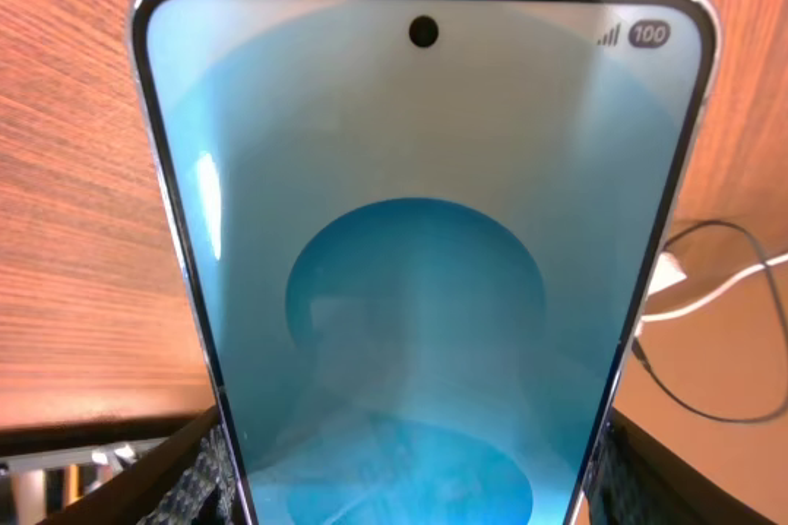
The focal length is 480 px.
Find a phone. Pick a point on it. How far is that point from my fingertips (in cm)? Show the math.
Where the fingertips would meet: pixel (413, 430), depth ≈ 9.5 cm
Phone: pixel (421, 149), depth ≈ 6.3 cm
Ahead = object depth − fingertip depth = 6.3 − 9.5 = -3.2 cm
Right of the fingertips ≈ 0.1 cm
Down from the fingertips ≈ -4.9 cm
Straight-line distance = √(ahead² + right² + down²) = √((-3.2)² + 0.1² + (-4.9)²) = 5.9 cm
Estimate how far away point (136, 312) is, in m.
0.229
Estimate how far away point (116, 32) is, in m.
0.107
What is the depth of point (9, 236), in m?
0.155
